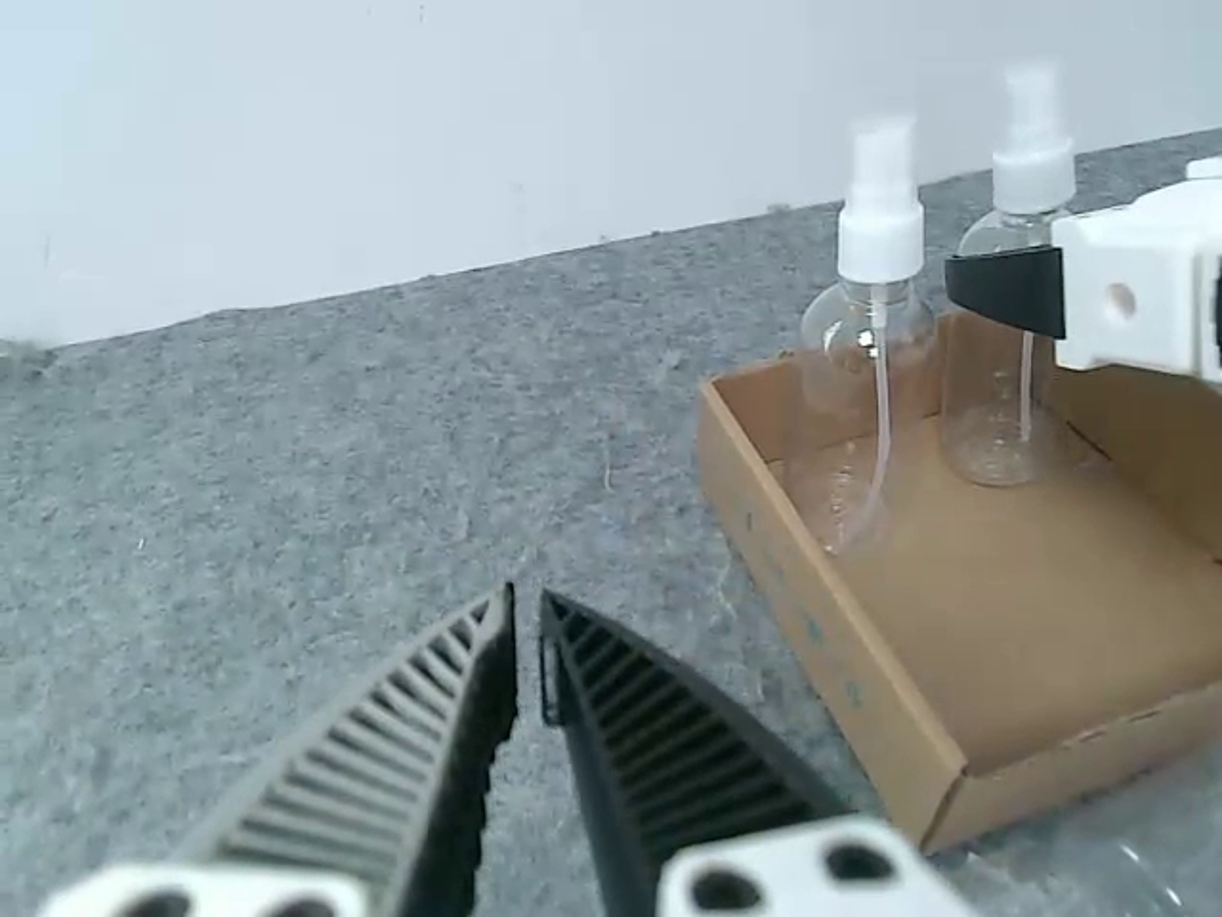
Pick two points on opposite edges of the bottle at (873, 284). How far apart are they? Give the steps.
Real span ≈ 13.0 cm
Edge pixels: (840, 552), (894, 121)
Apparent span = √((894 - 840)² + (552 - 121)²) = 434 px
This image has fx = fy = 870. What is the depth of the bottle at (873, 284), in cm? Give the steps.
Depth = focal length × real span / apparent span = 870 × 13.0 / 434 = 26.1 cm
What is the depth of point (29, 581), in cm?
27.7
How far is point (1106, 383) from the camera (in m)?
0.29
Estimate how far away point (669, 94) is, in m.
0.38
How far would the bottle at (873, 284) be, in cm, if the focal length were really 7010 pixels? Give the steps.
Depth = focal length × real span / apparent span = 7010 × 13.0 / 434 = 210.0 cm
